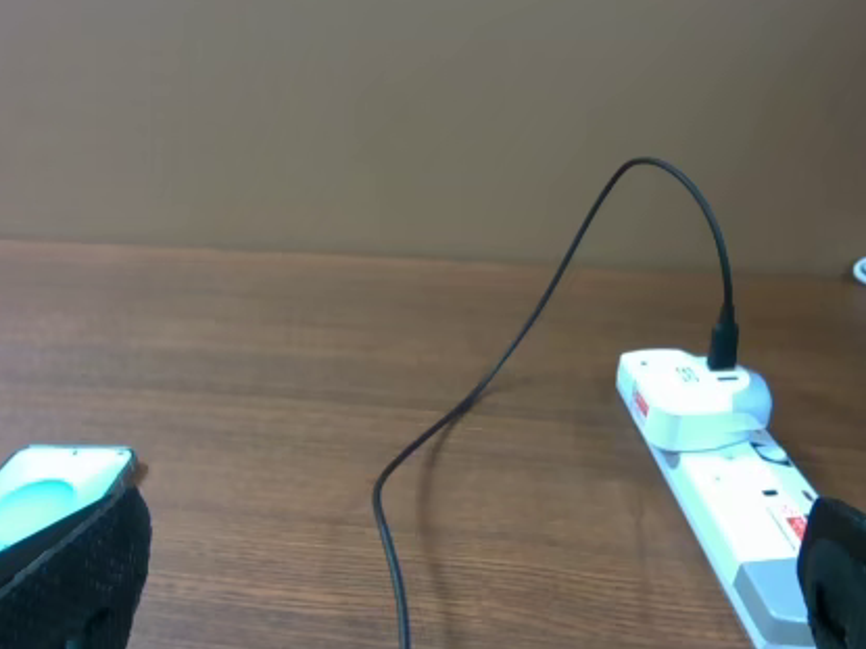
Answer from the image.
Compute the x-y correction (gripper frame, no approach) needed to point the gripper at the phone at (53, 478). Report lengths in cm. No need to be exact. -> The gripper should go 22 centimetres to the left and 17 centimetres down.
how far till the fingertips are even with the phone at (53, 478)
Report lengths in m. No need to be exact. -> 0.20 metres in the pointing direction.
